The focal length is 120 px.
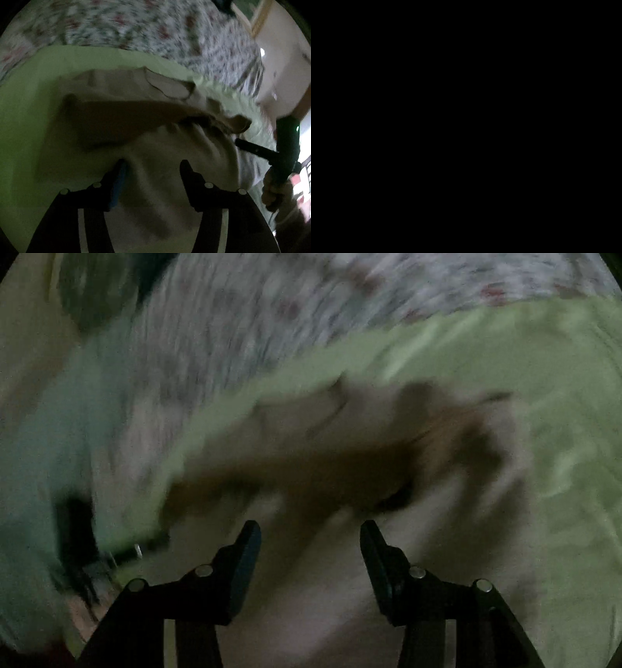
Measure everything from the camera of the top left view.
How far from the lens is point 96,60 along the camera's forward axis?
229 millimetres

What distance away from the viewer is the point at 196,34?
0.287 m

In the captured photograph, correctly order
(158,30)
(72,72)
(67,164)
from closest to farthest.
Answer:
1. (67,164)
2. (72,72)
3. (158,30)

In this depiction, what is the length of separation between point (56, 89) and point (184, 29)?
392 mm

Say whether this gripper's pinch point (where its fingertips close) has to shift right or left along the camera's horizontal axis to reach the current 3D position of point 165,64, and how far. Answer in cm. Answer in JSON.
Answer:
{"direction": "right", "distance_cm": 4.1}

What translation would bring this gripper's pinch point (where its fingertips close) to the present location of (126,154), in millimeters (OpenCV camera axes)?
(-34, -3, 17)

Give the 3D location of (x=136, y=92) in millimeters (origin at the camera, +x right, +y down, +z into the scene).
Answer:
(-32, -72, 220)

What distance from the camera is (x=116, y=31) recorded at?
25.3 cm

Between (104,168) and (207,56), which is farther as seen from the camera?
(207,56)

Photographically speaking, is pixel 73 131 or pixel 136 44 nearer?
pixel 73 131

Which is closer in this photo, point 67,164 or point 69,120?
point 67,164

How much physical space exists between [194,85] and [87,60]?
29.0 centimetres

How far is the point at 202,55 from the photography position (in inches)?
14.15

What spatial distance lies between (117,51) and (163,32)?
0.515ft

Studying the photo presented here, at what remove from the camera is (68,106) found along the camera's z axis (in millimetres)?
148

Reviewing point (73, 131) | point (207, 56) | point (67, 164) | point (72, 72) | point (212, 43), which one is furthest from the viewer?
point (207, 56)

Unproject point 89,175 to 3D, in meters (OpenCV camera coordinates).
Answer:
(-0.076, 0.055, 0.120)

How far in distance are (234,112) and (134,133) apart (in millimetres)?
420

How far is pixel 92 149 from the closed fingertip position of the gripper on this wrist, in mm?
79

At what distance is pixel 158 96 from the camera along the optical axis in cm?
24.2

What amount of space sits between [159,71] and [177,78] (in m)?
0.060

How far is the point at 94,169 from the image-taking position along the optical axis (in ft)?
0.414

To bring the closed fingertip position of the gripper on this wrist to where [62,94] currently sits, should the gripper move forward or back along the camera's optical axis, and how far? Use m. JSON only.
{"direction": "forward", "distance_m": 0.022}

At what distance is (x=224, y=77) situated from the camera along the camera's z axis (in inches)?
19.19

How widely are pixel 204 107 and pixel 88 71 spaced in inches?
11.73

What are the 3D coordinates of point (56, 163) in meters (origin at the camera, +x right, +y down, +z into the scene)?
(-0.121, 0.043, 0.108)

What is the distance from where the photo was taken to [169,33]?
284mm
